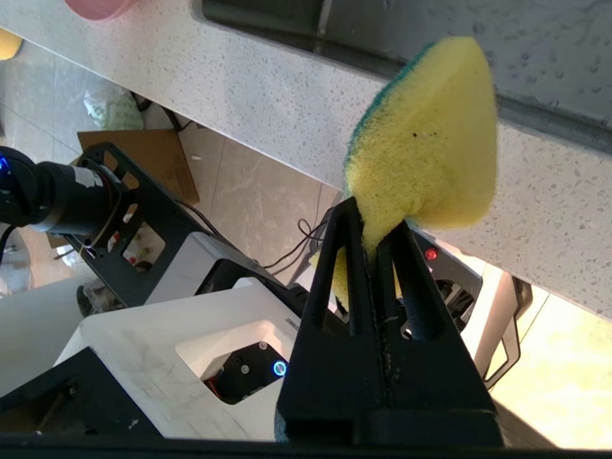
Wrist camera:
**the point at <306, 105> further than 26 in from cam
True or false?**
False.

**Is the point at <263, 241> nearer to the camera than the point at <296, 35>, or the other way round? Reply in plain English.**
The point at <296, 35> sits closer.

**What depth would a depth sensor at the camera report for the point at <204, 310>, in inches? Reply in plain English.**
Roughly 13.9 in from the viewpoint.

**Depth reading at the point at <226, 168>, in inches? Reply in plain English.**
Approximately 63.0 in.

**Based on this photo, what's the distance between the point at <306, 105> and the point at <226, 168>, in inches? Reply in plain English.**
Estimated: 50.2 in.

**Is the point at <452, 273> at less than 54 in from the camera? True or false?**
True.

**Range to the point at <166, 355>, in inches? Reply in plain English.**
I'd say 10.9 in.

